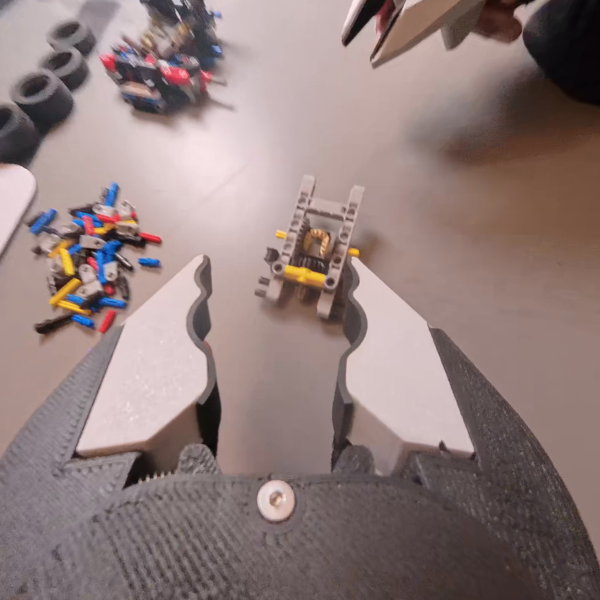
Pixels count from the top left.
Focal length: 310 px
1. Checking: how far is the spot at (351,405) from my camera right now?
~7.2 cm.
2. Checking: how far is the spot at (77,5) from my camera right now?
~31.7 cm.
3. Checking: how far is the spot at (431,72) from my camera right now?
~26.6 cm.
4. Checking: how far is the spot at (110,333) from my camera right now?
~8.5 cm.
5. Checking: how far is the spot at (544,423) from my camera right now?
~17.7 cm.
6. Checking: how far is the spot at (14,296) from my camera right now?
~20.6 cm.
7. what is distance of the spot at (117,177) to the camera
~23.8 cm.
